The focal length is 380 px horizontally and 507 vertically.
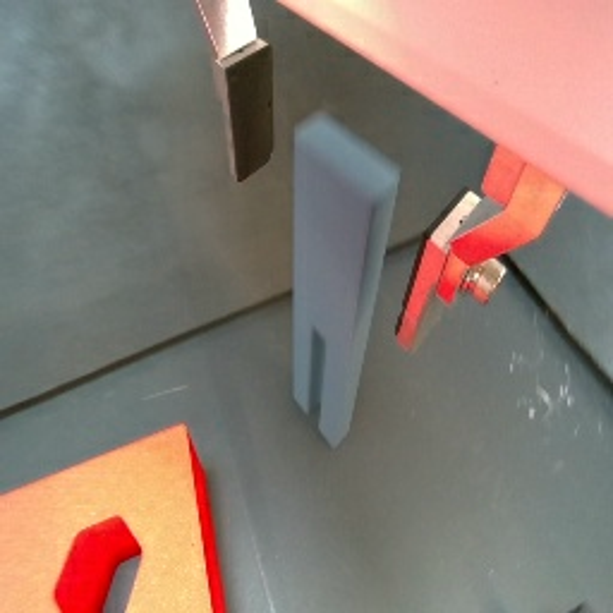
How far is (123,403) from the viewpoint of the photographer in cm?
25.1

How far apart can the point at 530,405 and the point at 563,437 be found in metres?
0.02

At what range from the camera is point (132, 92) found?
0.24m

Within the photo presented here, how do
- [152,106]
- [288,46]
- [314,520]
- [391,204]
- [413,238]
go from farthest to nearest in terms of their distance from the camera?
[413,238] > [288,46] > [152,106] > [314,520] > [391,204]

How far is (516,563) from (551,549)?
23 mm

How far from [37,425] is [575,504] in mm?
340

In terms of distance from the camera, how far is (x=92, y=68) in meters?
0.24

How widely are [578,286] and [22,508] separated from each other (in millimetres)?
357

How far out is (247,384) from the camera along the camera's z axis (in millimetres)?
260

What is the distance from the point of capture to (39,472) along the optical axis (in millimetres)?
228

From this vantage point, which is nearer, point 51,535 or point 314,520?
point 51,535

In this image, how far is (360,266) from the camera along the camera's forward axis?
5.74 inches

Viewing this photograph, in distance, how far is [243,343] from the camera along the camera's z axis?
0.28 metres

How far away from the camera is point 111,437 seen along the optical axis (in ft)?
0.79

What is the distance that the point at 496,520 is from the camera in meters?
0.22

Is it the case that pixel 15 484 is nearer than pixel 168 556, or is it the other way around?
pixel 168 556

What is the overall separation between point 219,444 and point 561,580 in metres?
0.20

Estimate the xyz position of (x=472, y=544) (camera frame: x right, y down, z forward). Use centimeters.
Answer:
(9.9, 10.1, 21.2)

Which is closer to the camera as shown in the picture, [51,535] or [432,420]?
[51,535]

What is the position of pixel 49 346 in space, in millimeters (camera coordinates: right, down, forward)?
(-165, 18, 245)

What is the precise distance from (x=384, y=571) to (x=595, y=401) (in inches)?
6.93

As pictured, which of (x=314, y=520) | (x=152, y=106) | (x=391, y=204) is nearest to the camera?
(x=391, y=204)

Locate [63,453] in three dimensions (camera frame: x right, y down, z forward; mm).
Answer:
(-149, 68, 234)
